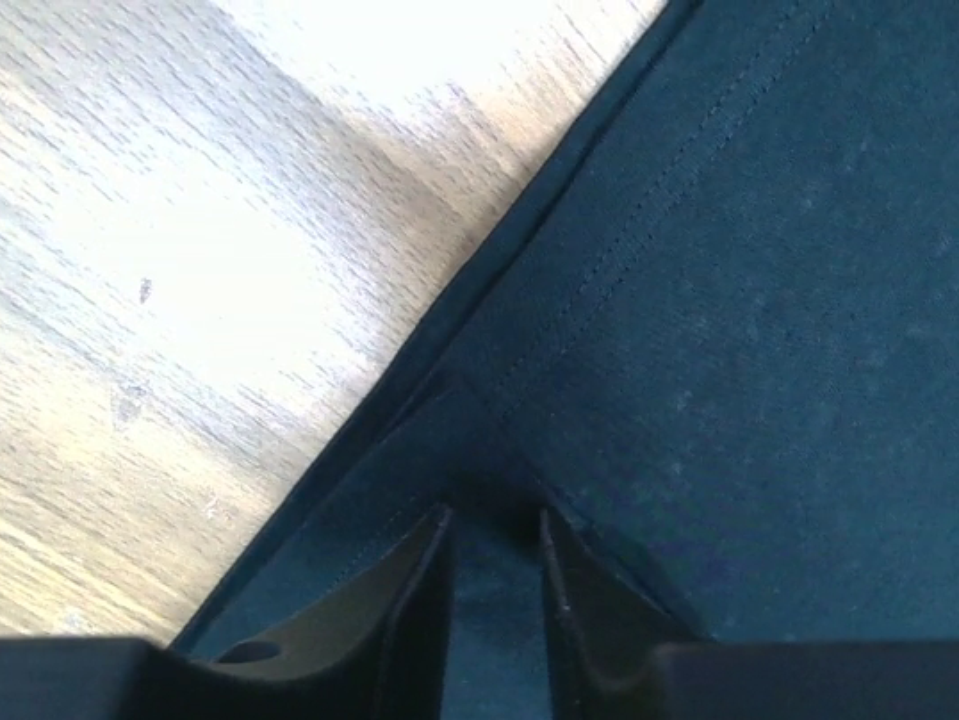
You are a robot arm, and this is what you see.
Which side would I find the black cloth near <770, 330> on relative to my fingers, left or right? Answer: right
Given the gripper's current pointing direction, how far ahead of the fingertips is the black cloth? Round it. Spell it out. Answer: one inch
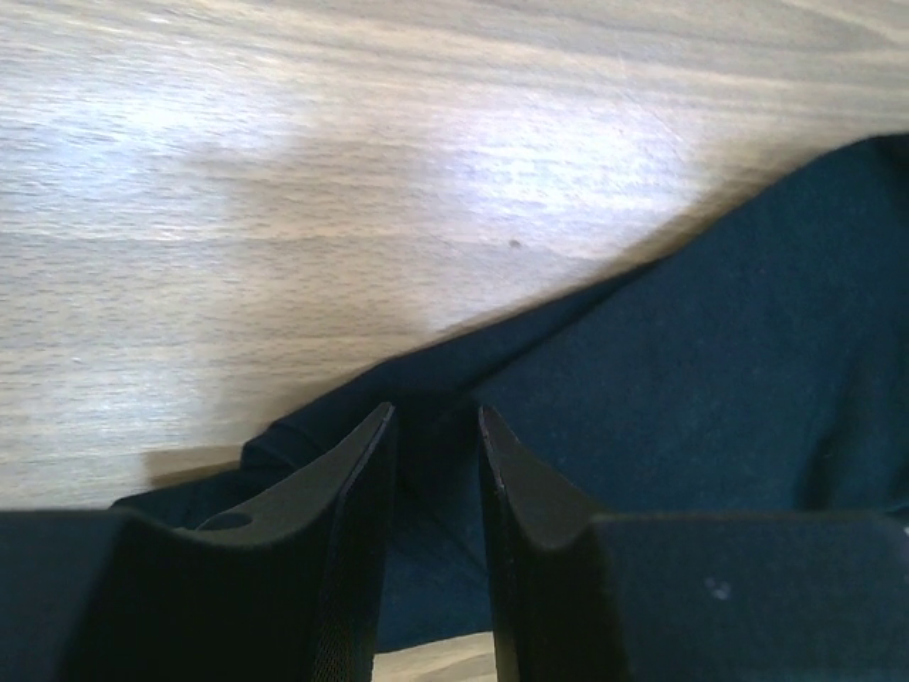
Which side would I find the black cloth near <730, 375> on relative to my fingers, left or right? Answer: right
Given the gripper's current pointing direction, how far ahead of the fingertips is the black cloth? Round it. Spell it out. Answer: one inch
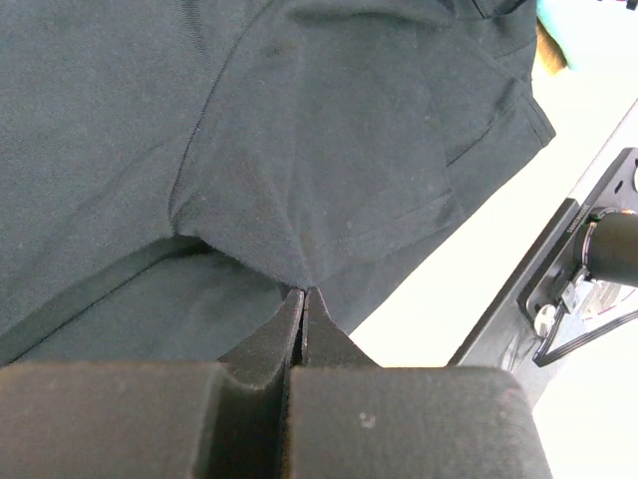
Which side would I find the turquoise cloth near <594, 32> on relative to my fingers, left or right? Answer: right
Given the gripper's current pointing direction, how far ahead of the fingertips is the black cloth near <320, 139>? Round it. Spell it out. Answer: four inches
